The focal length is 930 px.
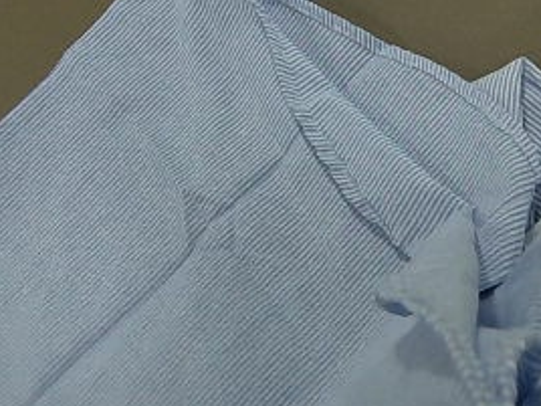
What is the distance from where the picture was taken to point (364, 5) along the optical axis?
1.502ft

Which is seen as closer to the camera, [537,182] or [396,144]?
[537,182]

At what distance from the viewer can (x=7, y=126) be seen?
53.3cm

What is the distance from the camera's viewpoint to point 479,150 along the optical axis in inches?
16.15

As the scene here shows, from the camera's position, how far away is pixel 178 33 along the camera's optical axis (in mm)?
493

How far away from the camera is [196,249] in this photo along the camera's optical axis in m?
0.47

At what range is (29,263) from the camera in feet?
1.66

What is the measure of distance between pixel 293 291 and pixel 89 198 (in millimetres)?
126

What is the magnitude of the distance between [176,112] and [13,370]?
14.8 centimetres

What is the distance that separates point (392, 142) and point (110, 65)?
0.547 feet

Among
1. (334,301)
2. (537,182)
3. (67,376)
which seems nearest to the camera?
(537,182)

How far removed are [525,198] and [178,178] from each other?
0.18 meters

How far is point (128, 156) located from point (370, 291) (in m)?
0.15

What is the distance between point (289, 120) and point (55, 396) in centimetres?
17.2

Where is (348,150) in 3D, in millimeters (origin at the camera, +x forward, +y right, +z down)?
(443, 37, -25)

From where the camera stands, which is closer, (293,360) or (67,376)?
(293,360)

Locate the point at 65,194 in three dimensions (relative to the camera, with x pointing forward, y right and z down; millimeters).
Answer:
(508, -104, -5)

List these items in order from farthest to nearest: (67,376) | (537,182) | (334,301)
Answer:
1. (67,376)
2. (334,301)
3. (537,182)

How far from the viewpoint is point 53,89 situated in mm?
524

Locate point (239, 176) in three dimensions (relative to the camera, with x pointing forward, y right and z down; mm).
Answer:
(465, -15, -13)

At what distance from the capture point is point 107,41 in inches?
20.25

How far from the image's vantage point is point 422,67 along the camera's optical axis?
17.08 inches
